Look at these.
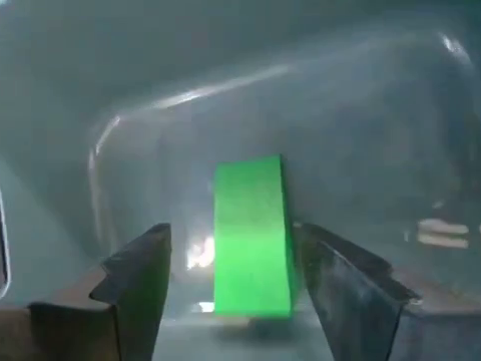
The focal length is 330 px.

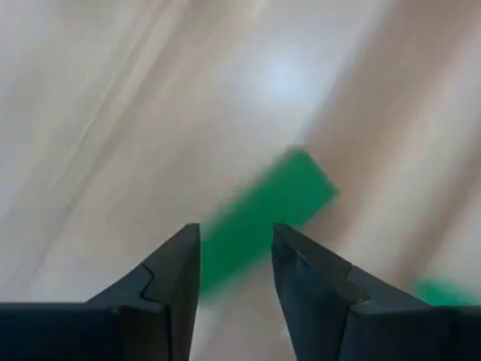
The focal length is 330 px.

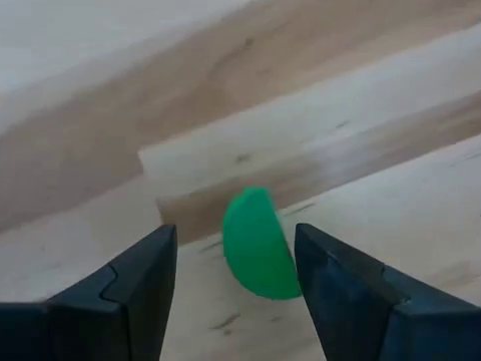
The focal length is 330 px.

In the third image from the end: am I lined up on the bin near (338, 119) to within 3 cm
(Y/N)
N
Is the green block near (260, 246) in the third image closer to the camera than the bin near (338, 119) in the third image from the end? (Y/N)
Y
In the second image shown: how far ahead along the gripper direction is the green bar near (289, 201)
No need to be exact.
3 cm
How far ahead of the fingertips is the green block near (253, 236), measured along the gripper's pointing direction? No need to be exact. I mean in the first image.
2 cm
